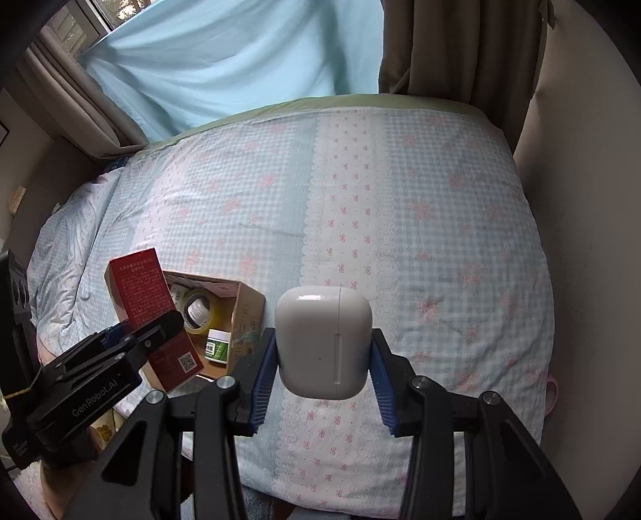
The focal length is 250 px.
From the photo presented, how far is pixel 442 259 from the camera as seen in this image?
16.34 inches

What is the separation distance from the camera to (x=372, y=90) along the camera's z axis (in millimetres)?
768

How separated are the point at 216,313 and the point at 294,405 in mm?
233

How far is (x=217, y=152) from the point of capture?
65.3 cm

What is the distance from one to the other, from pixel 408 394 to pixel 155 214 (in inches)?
32.82

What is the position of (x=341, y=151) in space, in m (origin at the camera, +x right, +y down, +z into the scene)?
(0.050, -0.297, 0.543)

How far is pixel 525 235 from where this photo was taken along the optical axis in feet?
1.272

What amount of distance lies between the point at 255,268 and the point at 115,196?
2.929 ft

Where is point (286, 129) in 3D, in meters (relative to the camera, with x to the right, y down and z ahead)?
(-0.098, -0.416, 0.613)

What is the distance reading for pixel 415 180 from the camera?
18.77 inches

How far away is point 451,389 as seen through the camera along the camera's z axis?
0.340 meters

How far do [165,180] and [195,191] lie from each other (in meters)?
0.205

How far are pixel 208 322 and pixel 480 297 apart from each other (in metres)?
0.515

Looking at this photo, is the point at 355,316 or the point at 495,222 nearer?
the point at 355,316

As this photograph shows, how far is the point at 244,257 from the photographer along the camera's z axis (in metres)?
0.514

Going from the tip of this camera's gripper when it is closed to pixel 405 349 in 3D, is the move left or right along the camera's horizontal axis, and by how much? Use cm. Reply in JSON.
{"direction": "right", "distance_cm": 14.3}

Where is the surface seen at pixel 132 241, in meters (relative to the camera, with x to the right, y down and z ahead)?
(-0.629, -0.109, 0.637)

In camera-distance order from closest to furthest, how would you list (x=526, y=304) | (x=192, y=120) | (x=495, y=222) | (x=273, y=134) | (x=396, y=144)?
1. (x=526, y=304)
2. (x=495, y=222)
3. (x=396, y=144)
4. (x=273, y=134)
5. (x=192, y=120)

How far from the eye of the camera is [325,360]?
10.3 centimetres

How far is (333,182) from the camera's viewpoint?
519 millimetres

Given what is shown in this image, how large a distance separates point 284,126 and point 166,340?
671mm

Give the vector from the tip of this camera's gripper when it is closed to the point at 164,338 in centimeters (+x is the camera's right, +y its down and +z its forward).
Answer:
(-11.3, 1.0, 1.8)

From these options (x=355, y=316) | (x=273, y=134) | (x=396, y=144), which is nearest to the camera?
(x=355, y=316)

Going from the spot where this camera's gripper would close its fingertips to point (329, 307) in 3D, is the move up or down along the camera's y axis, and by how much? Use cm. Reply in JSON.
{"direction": "up", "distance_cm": 2.3}

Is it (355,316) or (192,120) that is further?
(192,120)

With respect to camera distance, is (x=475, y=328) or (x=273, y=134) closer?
(x=475, y=328)

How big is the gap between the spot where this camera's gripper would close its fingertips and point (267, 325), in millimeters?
351
